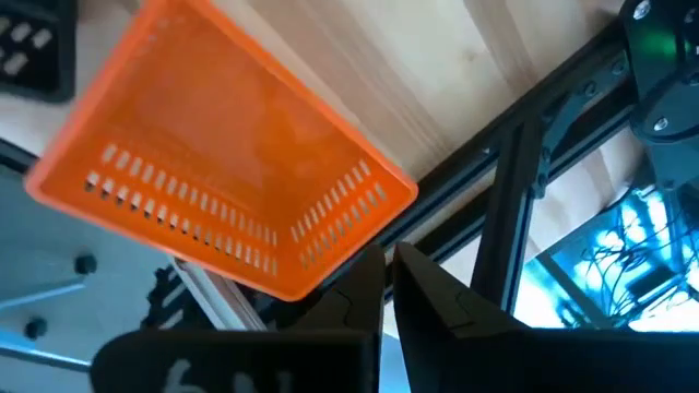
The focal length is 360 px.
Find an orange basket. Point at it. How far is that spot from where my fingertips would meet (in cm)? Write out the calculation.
Where the fingertips would meet: at (388, 259), depth ≈ 10.9 cm
Orange basket: at (218, 187), depth ≈ 23.8 cm
Forward = object depth - fingertip depth = 23.8 - 10.9 = 12.9 cm
Right of the fingertips ≈ -10.2 cm
Down from the fingertips ≈ -2.7 cm
Straight-line distance = √(forward² + right² + down²) = √(12.9² + (-10.2)² + (-2.7)²) = 16.7 cm
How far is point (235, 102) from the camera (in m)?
0.206
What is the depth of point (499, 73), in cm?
24.7
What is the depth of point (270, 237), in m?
0.269
